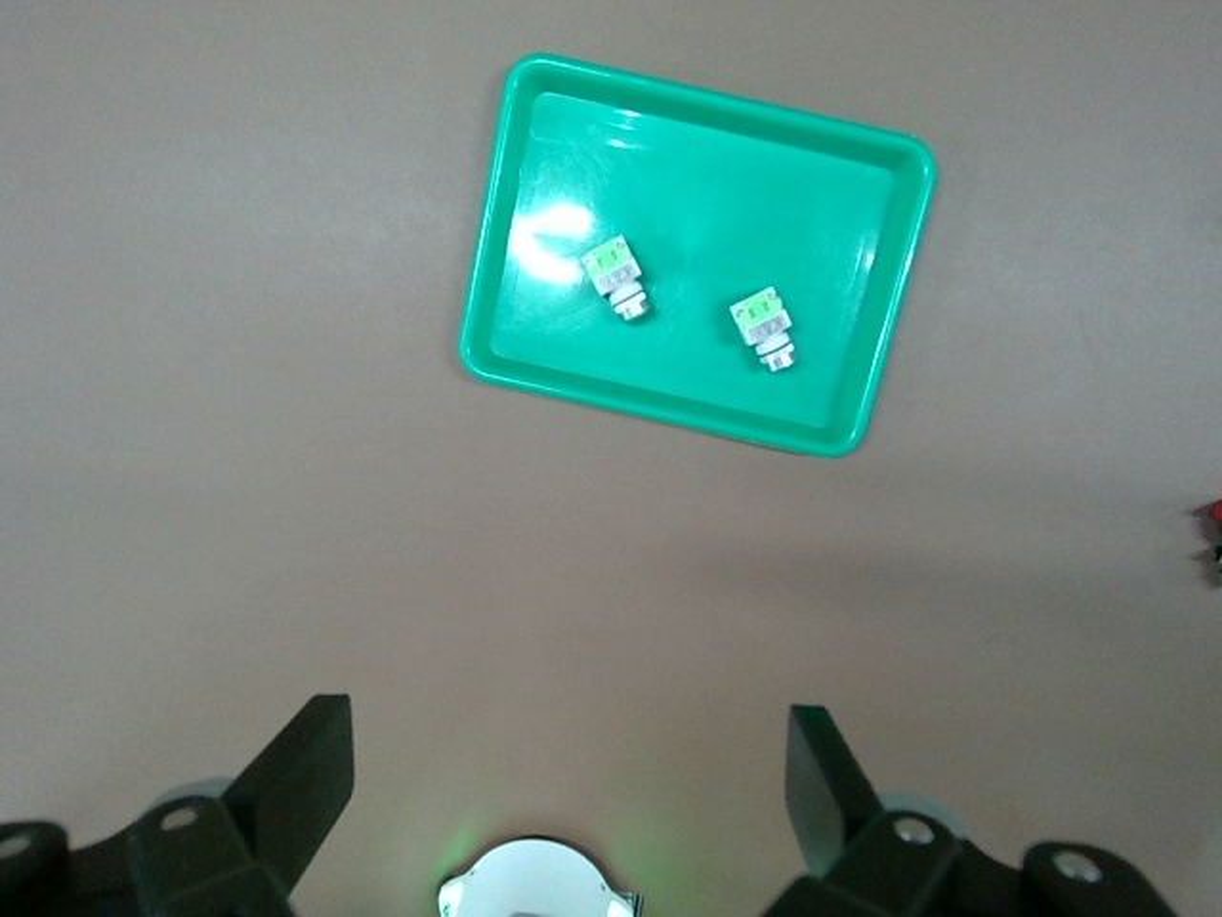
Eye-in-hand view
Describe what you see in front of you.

A green tray sits on a plain greyish-brown surface, holding two small white parts with light green markings. My two dark gripper fingers are visible at the bottom, with a rounded white object between them. Part of something red and black is just visible at the right edge.

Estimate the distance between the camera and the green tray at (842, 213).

59.1 cm

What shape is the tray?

Rectangular with rounded corners.

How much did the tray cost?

I can't tell the tray's price from a photo.

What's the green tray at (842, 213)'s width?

33.7 cm

